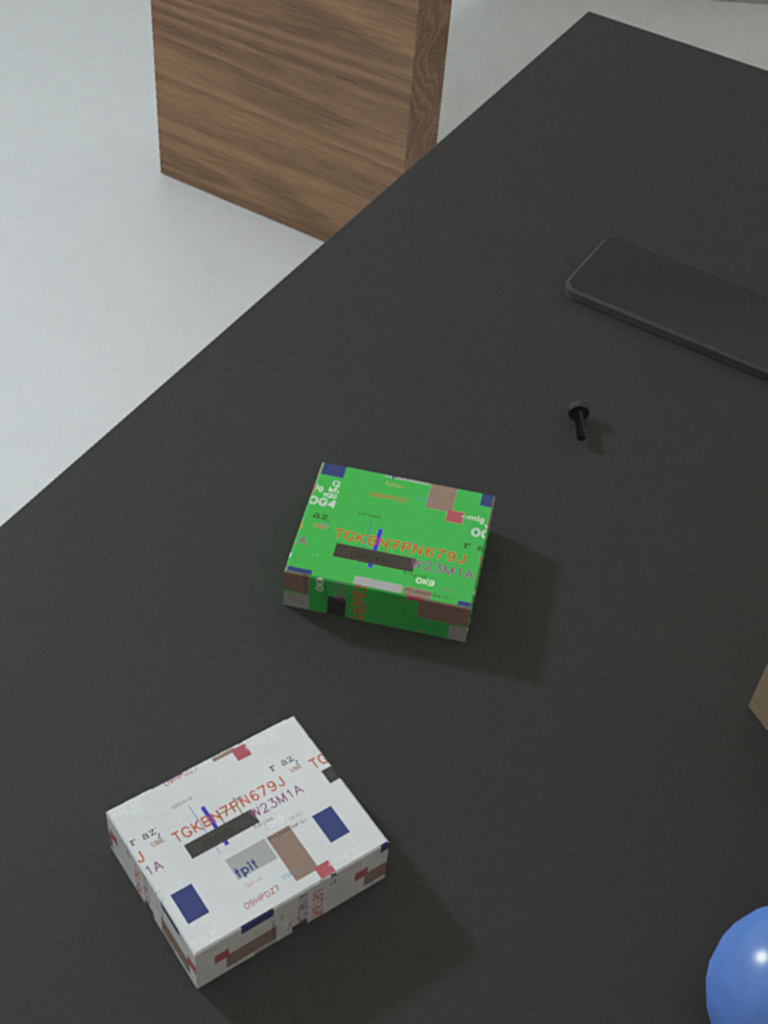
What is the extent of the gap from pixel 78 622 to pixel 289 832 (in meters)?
0.165

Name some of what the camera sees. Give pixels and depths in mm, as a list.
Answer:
- bolt (579, 416): 753 mm

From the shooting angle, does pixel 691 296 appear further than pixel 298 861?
Yes

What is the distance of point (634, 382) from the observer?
78.9cm

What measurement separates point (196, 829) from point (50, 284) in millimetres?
1705

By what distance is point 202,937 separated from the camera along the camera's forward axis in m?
0.508

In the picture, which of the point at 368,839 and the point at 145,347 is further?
the point at 145,347

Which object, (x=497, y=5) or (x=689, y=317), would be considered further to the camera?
(x=497, y=5)

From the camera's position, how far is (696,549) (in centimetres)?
70.1

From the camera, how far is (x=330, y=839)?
539mm

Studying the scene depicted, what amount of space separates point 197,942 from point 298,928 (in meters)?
0.051

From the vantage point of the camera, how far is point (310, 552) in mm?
648

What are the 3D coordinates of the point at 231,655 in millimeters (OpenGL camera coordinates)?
(-71, -67, -635)

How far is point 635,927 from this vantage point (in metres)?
0.554

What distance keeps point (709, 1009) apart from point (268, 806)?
7.23 inches

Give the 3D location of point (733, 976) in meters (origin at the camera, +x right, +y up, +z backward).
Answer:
(0.125, -0.166, -0.489)

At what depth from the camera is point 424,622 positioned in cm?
64.4

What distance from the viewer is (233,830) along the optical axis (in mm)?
539
